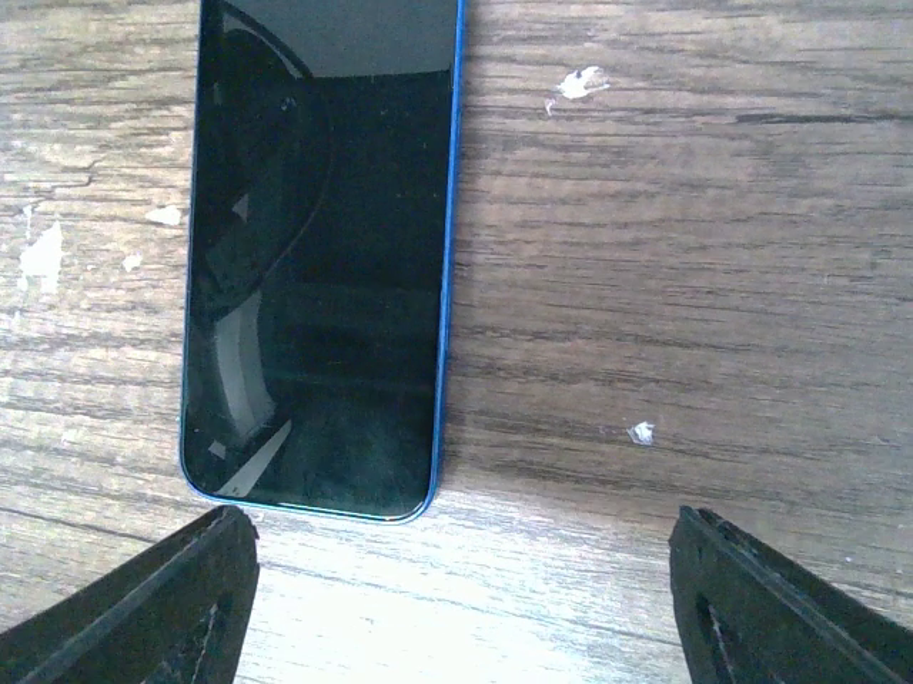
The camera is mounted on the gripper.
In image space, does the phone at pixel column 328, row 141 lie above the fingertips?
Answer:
Yes.
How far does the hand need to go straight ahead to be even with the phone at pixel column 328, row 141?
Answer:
Roughly 7.5 cm.
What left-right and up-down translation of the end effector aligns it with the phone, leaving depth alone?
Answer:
Left 3.4 cm and up 5.8 cm.
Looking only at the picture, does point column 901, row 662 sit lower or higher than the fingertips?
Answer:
Lower.
